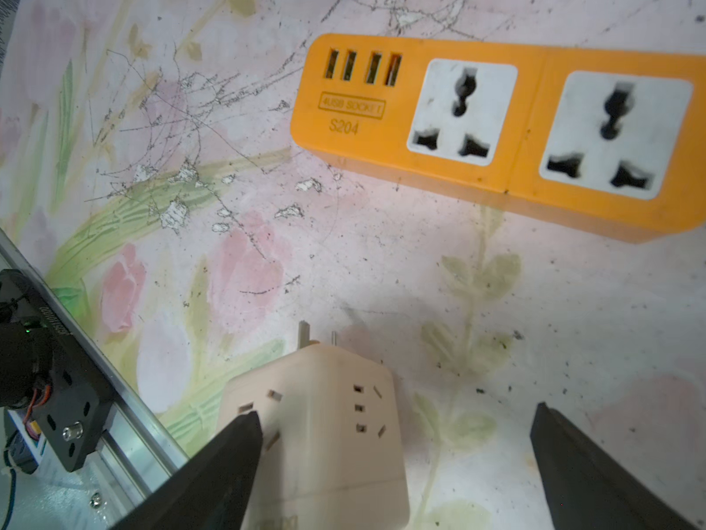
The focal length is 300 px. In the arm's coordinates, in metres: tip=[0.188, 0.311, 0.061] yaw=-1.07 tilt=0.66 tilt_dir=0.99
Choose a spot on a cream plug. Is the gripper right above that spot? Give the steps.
Cream plug: at (322, 427)
Spot straight below the gripper: (432, 384)
Offset right in the picture ≈ -0.019 m
Offset up in the picture ≈ 0.003 m
Picture right, in the arm's axes = (cos(yaw), sin(yaw)) = (cos(-1.07), sin(-1.07)) = (0.480, -0.877)
Picture up, in the arm's axes = (-sin(yaw), cos(yaw)) = (0.877, 0.480)
Move = offset right × picture right + offset up × picture up = -0.019 × (0.480, -0.877) + 0.003 × (0.877, 0.480) = (-0.006, 0.018) m
Goal = tip + move = (0.188, 0.311) + (-0.006, 0.018) = (0.182, 0.329) m
Distance to move = √((-0.006)² + 0.018²) = 0.019 m
Lined up (within 0.02 m)? 0.019 < 0.02, so yes
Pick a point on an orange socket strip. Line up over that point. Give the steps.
Orange socket strip: at (525, 133)
Spot straight below the gripper: (432, 384)
Offset right in the picture ≈ 0.041 m
Offset up in the picture ≈ 0.092 m
Picture right, in the arm's axes = (cos(yaw), sin(yaw)) = (cos(-1.07), sin(-1.07)) = (0.480, -0.877)
Picture up, in the arm's axes = (-sin(yaw), cos(yaw)) = (0.877, 0.480)
Move = offset right × picture right + offset up × picture up = 0.041 × (0.480, -0.877) + 0.092 × (0.877, 0.480) = (0.100, 0.008) m
Goal = tip + move = (0.188, 0.311) + (0.100, 0.008) = (0.288, 0.319) m
Distance to move = √(0.100² + 0.008²) = 0.100 m
Lined up already (within 0.02 m)? 0.100 ≥ 0.02, so no
